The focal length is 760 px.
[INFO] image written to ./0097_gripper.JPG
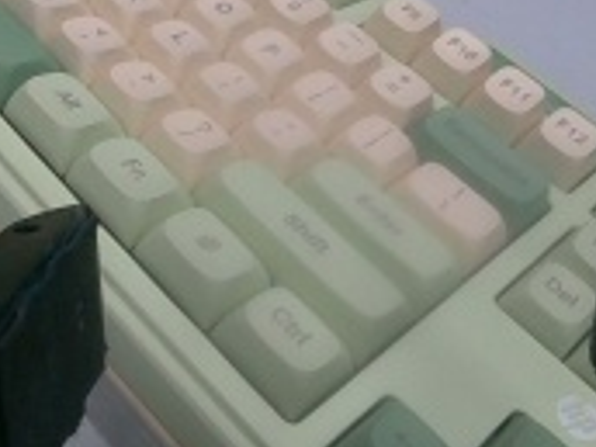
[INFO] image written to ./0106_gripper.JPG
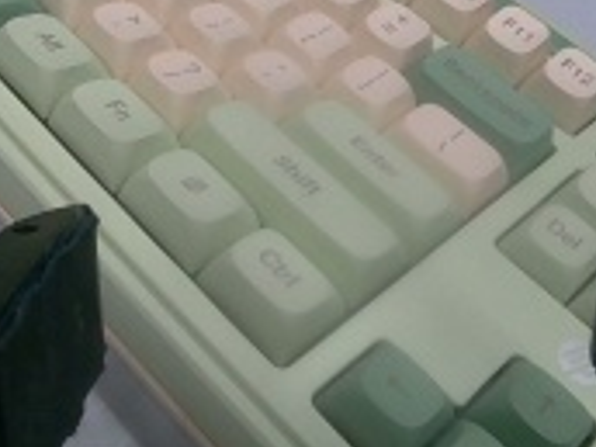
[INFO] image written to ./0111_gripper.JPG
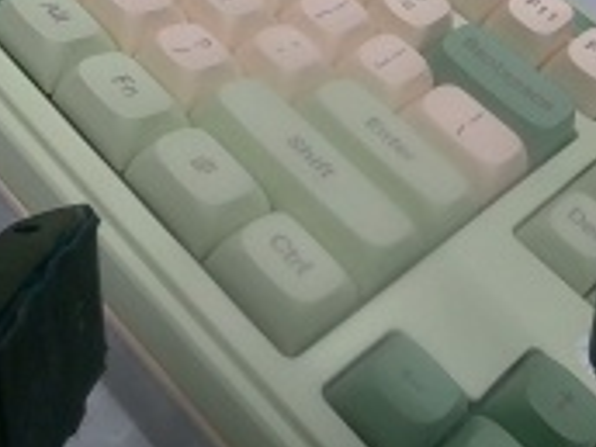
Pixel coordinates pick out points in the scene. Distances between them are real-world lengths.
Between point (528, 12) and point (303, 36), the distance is 6 centimetres.
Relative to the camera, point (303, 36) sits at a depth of 17 centimetres.
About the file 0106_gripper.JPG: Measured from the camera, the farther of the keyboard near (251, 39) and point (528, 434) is the keyboard near (251, 39).
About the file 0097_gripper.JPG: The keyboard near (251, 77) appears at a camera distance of 19 centimetres.
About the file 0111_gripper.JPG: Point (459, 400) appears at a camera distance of 12 centimetres.
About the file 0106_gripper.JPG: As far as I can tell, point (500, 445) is 12 centimetres from the camera.
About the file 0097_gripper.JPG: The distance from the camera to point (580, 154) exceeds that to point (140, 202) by 4 centimetres.
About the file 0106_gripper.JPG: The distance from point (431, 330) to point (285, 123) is 5 centimetres.
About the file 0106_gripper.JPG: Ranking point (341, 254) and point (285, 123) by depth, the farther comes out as point (285, 123).
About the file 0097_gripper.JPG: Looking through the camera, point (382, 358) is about 15 centimetres away.
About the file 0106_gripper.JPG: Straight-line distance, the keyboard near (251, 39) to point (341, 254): 6 centimetres.
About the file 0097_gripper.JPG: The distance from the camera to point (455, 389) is 15 centimetres.
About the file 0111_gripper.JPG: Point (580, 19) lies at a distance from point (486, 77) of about 6 centimetres.
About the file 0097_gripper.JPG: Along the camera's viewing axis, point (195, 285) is 14 centimetres out.
